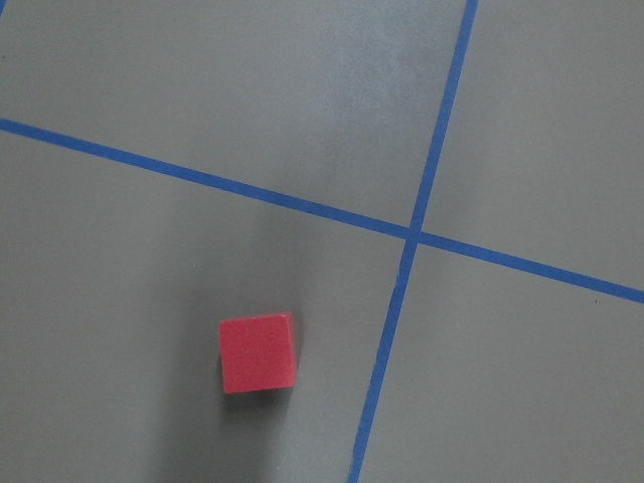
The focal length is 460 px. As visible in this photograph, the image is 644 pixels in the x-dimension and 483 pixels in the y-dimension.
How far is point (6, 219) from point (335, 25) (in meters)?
0.326

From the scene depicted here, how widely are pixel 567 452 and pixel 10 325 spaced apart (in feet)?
1.521

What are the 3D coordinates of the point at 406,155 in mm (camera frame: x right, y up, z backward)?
(72, 72, -399)

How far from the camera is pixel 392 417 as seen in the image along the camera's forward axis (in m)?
0.375

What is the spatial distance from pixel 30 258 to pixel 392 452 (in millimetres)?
336

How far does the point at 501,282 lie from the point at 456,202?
0.251ft

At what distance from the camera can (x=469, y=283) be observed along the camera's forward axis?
0.388 meters

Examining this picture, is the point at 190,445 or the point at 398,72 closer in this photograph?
the point at 190,445

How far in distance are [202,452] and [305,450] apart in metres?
0.082

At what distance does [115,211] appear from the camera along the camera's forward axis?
0.389m

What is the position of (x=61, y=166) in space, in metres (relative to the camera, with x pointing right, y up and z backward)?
(-0.220, 0.062, -0.392)

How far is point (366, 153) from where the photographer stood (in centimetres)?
39.8

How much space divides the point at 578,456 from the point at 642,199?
22.2 cm

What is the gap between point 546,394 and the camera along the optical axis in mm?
379

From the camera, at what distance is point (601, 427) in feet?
1.237

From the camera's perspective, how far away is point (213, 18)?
1.342 ft

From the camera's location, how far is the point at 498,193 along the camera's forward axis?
0.396 metres

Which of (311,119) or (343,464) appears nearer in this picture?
(343,464)

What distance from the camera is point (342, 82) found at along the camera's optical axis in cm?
40.5

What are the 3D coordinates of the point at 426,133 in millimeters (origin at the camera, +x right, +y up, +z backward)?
(90, 92, -401)
